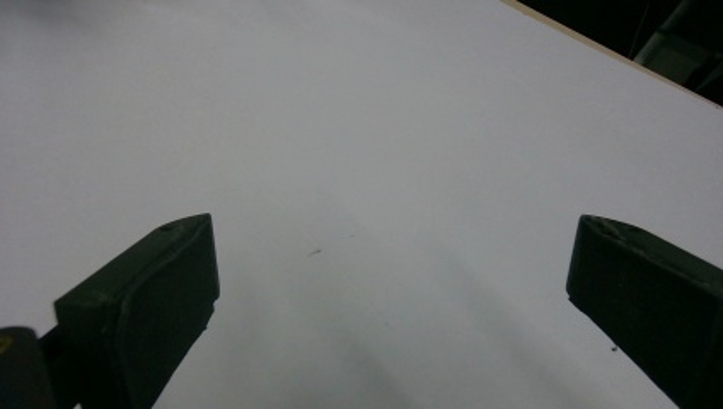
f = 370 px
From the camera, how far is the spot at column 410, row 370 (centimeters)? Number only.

13.3

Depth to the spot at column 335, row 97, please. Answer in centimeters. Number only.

23.6

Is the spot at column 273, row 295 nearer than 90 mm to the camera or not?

No

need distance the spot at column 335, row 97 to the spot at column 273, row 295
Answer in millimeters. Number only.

140

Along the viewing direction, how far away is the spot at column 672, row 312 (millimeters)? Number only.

65

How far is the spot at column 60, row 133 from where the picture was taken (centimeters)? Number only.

17.7

